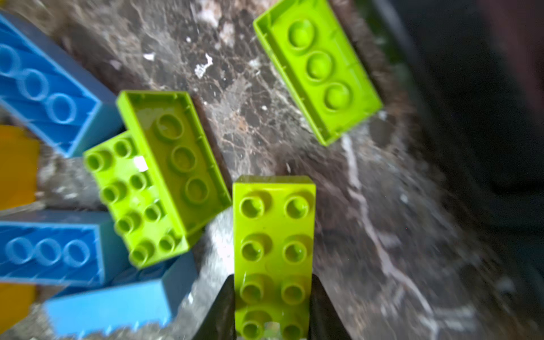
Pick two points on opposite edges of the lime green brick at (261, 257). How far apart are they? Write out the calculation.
Actual size ≈ 3.0 cm
Endpoints: (234, 257), (312, 257)
Apparent size = 312 - 234 = 78 px
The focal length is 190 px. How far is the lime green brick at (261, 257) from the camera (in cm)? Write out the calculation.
Depth = focal length · actual size / apparent size = 190 · 3.0 / 78 = 7.3 cm
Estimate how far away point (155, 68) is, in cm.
10.6
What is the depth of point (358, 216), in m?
0.11
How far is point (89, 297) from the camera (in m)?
0.09
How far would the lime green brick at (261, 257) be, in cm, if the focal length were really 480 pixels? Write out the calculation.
Depth = focal length · actual size / apparent size = 480 · 3.0 / 78 = 18.5 cm
